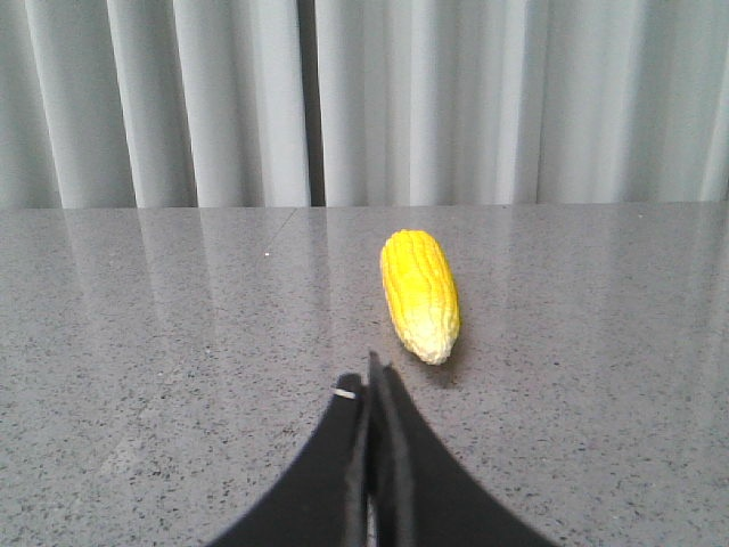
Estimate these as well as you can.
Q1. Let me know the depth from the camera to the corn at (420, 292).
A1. Approximately 35.4 centimetres.

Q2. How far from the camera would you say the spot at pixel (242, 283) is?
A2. Approximately 49.0 centimetres.

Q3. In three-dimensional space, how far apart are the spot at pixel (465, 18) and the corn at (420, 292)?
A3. Approximately 44.9 centimetres.

